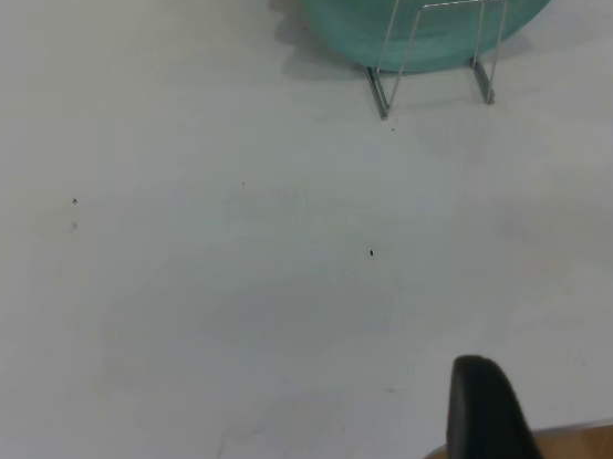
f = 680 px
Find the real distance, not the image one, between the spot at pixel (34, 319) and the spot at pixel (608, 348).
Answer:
around 37.7 cm
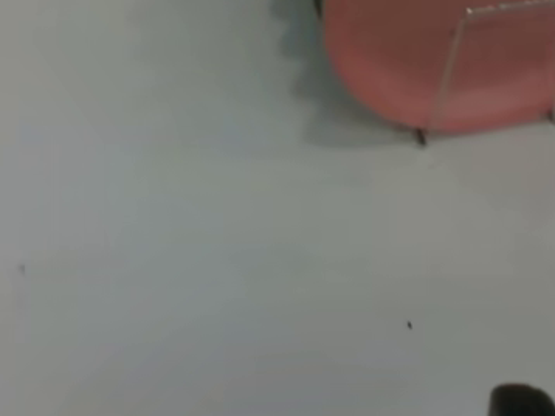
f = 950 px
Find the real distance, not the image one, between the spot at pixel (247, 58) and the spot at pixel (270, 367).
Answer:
around 22.0 cm
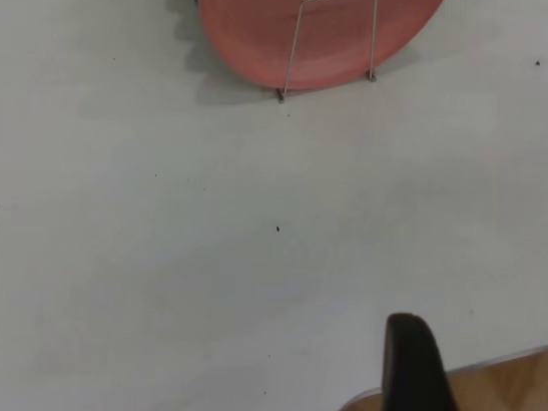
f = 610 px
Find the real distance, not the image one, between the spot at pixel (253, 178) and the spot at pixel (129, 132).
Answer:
around 11.3 cm
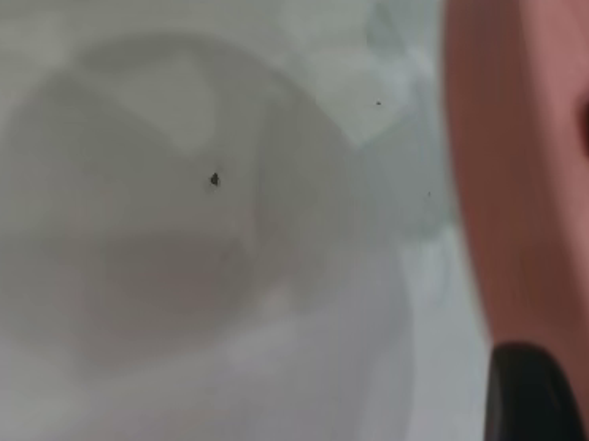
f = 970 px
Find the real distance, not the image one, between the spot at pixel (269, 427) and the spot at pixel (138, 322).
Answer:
around 6.6 cm
